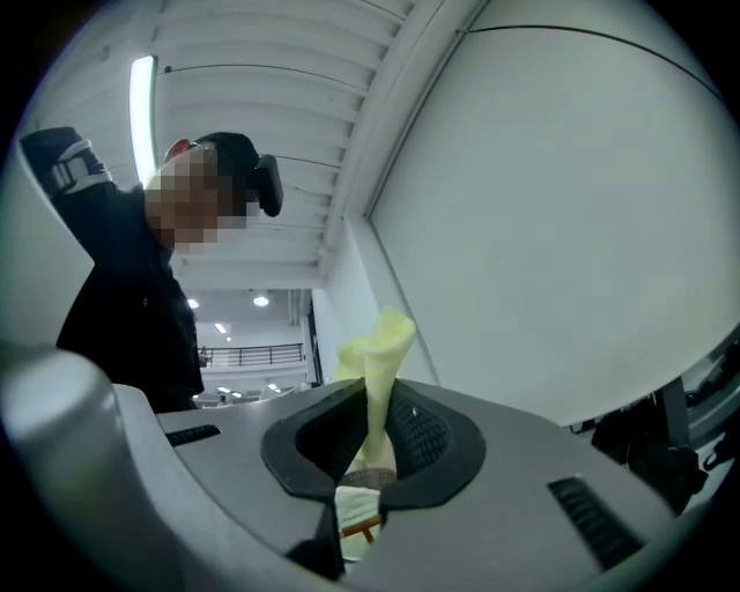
**Question:** please estimate depth for the spot at pixel [422, 295]
A. 172.7 cm
B. 29.3 cm
C. 52.9 cm
D. 95.6 cm
**Answer:** D.

**Question:** How far from the camera would you say the spot at pixel [487, 175] is?
A. 16.8 cm
B. 9.2 cm
C. 30.8 cm
D. 56.6 cm
**Answer:** D.

**Question:** Estimate the real-world distance between the spot at pixel [471, 285] and the spot at pixel [374, 231].
A. 228.1 cm
B. 66.4 cm
C. 151.2 cm
D. 100.2 cm
**Answer:** D.

**Question:** How far away does the spot at pixel [374, 231] sit from the point where this was shot?
A. 144.7 cm
B. 78.6 cm
**Answer:** A.

